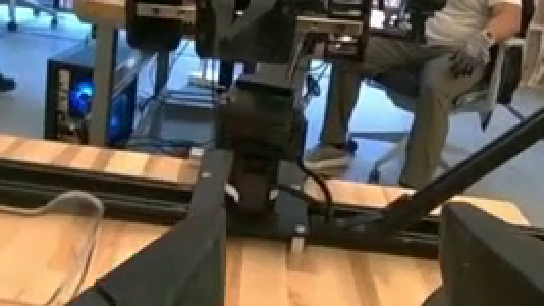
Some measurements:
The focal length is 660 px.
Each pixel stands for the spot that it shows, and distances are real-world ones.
distance between the spot at pixel column 369, row 143 and the spot at pixel column 367, row 260: 2.53 metres
which nearer the spot at pixel column 353, row 302 or the spot at pixel column 404, row 23: The spot at pixel column 353, row 302
the spot at pixel column 135, row 125 observed depth: 2.78 metres
